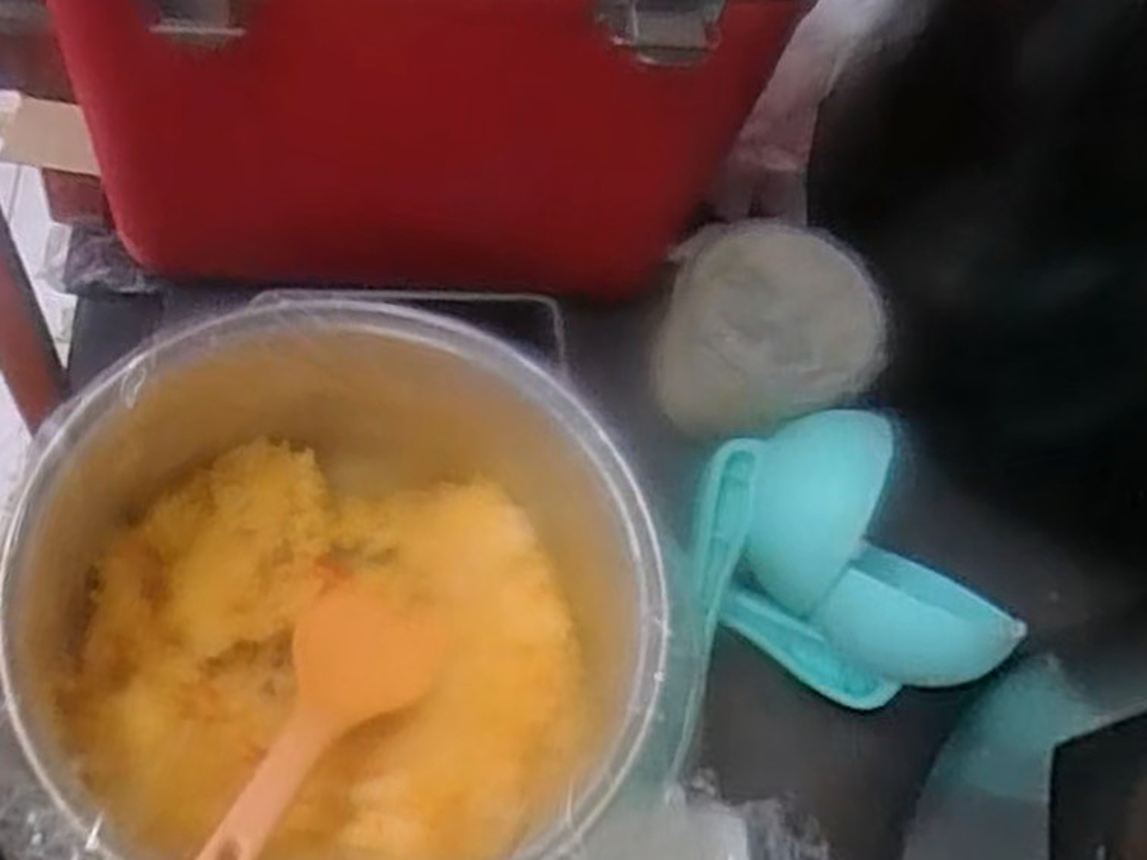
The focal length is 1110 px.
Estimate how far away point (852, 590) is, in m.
0.47
